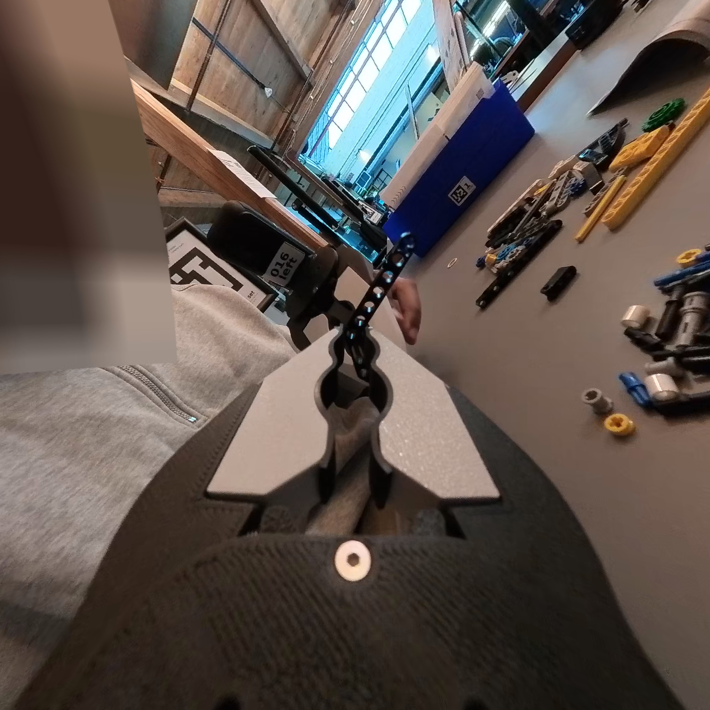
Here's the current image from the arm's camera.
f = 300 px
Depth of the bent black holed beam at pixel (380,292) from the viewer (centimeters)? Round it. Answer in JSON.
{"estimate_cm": 13}

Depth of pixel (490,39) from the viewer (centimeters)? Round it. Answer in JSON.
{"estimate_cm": 395}

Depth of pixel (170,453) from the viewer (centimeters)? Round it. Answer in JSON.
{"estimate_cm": 23}

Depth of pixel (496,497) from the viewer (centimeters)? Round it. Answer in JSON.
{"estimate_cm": 6}

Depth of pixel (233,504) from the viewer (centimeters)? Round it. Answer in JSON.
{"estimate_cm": 6}

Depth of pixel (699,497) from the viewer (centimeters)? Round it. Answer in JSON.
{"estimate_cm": 8}

